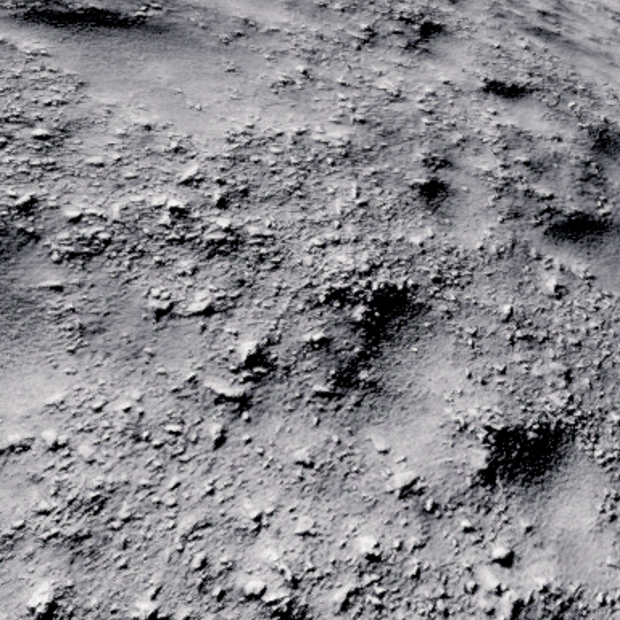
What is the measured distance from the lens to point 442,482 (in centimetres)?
240

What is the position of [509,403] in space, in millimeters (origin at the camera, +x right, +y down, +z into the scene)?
(1104, 528, 2861)

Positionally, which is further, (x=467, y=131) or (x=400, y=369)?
(x=467, y=131)

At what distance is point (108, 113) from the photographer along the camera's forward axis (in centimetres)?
334

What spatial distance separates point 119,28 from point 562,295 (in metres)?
3.75

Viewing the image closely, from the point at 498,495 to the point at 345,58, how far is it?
3.91 meters

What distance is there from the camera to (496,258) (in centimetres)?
365

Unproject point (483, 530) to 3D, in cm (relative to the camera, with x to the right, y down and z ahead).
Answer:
(80, 102, 232)

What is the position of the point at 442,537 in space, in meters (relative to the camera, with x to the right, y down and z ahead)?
(0.58, 1.01, 2.23)

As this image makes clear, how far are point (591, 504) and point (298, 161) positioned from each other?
271 cm

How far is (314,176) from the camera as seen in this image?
11.7 ft

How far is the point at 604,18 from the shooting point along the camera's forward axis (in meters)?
8.81

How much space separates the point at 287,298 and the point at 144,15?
2.87 metres

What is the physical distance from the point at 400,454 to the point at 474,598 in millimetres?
667

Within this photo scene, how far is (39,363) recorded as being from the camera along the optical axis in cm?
217

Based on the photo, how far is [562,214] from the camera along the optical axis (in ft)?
14.2

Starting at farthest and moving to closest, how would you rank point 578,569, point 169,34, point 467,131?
1. point 467,131
2. point 169,34
3. point 578,569

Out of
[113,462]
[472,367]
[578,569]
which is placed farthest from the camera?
[472,367]

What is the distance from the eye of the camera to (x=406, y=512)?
7.37ft

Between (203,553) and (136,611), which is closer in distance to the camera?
(136,611)

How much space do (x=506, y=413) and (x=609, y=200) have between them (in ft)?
9.62

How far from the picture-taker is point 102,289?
8.20ft

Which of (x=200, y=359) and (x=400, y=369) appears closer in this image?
(x=200, y=359)
